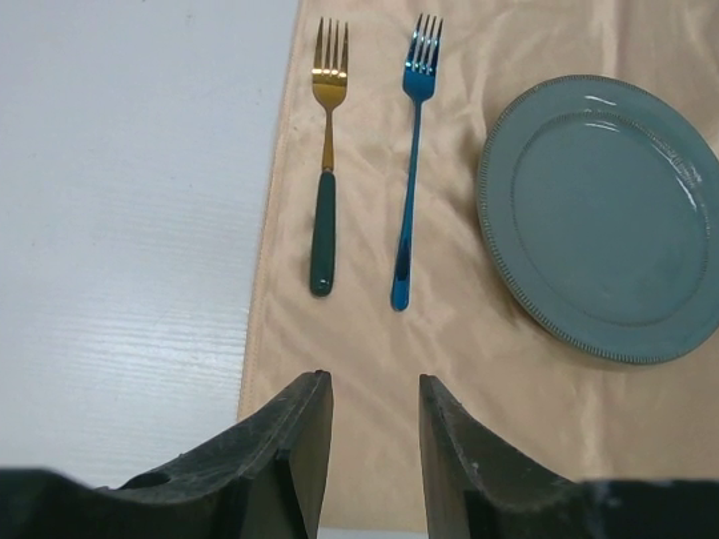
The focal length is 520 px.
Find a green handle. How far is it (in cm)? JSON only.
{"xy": [324, 242], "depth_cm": 32.5}
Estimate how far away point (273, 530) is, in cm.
8.0
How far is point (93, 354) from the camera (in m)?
0.29
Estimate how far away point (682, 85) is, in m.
0.44
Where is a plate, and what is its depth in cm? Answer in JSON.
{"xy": [611, 222], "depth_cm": 38.3}
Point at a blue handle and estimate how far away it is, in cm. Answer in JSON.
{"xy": [401, 285], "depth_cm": 33.5}
